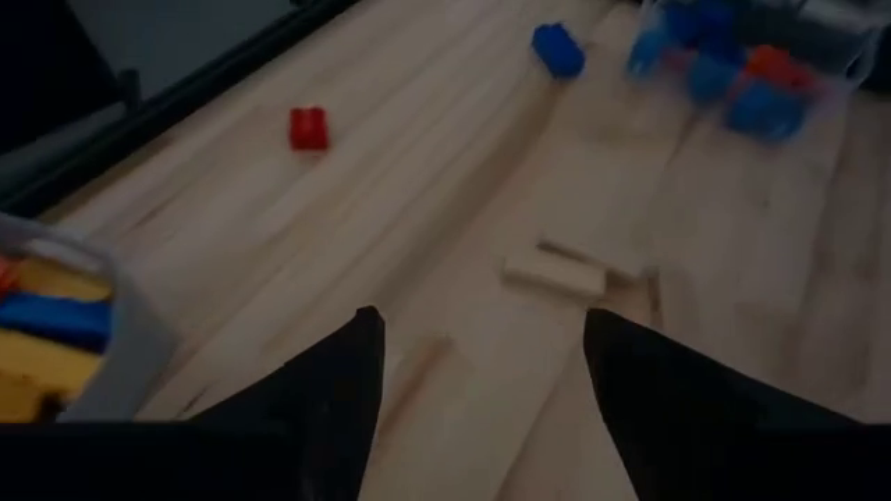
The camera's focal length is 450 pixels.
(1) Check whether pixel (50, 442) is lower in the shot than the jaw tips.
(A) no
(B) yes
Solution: B
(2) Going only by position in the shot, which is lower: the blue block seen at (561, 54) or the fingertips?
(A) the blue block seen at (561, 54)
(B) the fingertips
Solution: B
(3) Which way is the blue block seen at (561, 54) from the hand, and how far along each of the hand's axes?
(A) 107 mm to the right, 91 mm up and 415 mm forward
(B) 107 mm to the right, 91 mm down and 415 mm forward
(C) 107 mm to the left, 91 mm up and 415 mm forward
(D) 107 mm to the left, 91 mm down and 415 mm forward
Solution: A
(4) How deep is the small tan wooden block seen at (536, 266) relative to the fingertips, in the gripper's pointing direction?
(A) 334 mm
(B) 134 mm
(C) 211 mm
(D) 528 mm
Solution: C
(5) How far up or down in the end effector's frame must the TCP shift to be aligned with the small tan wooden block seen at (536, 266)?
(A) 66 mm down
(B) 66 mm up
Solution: A
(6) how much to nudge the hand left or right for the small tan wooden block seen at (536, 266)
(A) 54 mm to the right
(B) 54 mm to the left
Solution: A
